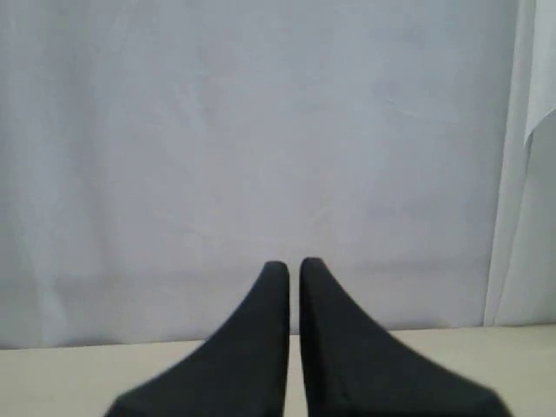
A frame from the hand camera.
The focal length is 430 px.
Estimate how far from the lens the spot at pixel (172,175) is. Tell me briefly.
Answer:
It's about 69.0 cm away.
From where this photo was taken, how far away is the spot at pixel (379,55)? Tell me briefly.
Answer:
Looks like 65.4 cm.
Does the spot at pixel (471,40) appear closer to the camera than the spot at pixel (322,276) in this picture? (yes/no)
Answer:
no
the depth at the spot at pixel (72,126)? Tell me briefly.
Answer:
I'd say 67.5 cm.
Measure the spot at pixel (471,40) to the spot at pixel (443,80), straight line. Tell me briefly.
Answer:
Roughly 6.9 cm in a straight line.
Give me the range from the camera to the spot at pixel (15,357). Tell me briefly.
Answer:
69.6 cm or so.
